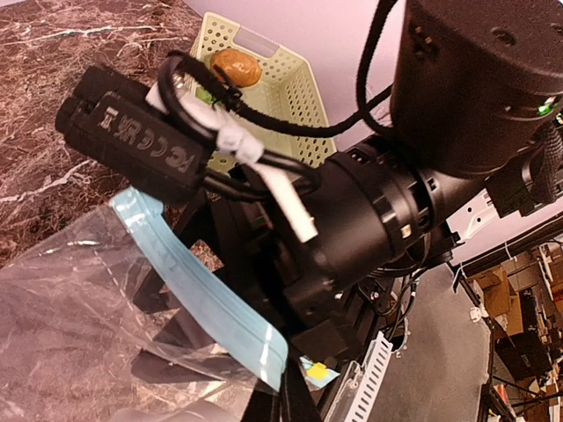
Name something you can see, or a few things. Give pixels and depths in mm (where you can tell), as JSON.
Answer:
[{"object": "green vegetable", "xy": [207, 93]}, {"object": "brown-orange potato", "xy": [236, 66], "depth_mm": 437}]

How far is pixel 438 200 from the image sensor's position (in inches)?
4.54

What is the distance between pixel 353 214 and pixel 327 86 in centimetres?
54.7

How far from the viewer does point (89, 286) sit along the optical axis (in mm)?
227

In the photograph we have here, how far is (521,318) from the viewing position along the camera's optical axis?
2279 millimetres

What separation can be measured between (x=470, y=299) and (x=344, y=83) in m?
0.617

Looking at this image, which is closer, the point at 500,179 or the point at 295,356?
the point at 295,356

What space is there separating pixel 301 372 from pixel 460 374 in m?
0.627

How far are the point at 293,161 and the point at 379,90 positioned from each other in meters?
0.542

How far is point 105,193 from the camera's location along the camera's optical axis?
0.276m

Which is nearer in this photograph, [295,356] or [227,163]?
[295,356]

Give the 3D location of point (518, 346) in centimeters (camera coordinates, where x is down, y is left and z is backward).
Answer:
(143.9, -261.5, -225.1)

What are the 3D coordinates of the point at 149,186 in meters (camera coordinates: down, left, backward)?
(-0.008, 0.039, -0.090)

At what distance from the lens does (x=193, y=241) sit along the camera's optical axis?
0.151m

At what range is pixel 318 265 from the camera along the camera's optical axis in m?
0.095

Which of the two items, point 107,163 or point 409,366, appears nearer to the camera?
point 107,163

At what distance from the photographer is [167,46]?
43.9 centimetres

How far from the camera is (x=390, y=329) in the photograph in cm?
42.2
